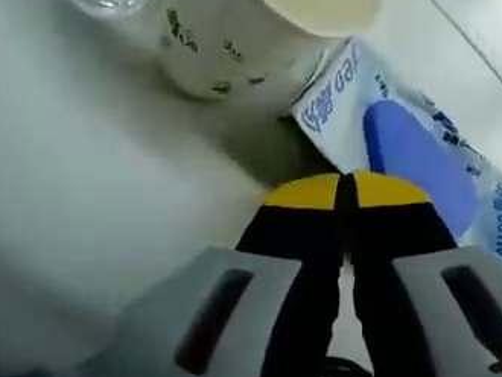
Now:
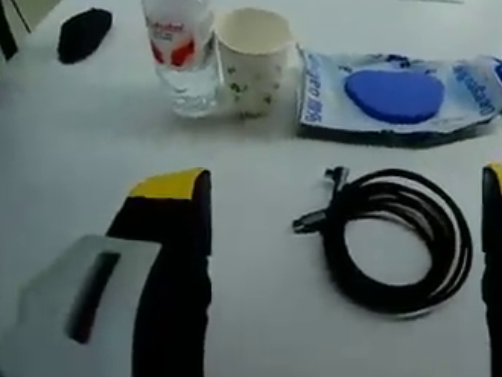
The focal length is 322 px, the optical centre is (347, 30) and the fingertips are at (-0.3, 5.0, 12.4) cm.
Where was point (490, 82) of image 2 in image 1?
out of view
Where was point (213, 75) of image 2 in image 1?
out of view
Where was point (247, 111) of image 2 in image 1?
[177, 81]
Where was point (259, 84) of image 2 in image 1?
[222, 63]
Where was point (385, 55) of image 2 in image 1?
[436, 108]
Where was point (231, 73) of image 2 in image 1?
out of view
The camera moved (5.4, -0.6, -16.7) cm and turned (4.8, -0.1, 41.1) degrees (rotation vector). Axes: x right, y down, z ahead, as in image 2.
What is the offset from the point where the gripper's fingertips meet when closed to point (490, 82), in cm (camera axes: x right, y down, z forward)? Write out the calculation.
Match in image 1: out of view, so can't triangulate
Estimated depth: about 33.4 cm
Right of the camera: about 16.2 cm
Down from the camera: about 6.0 cm
From the fingertips = (right, down, depth) - fingertips = (16.2, 6.0, 33.4) - (-0.3, 5.0, 12.4) = (16.5, 1.0, 21.0) cm
Would the fingertips close on that exact spot? no
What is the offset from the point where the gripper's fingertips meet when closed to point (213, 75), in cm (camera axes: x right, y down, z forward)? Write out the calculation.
Match in image 1: out of view, so can't triangulate
Estimated depth: about 26.1 cm
Right of the camera: about -11.6 cm
Down from the camera: about 3.9 cm
From the fingertips = (right, down, depth) - fingertips = (-11.6, 3.9, 26.1) - (-0.3, 5.0, 12.4) = (-11.3, -1.1, 13.7) cm
Would the fingertips close on that exact spot? no
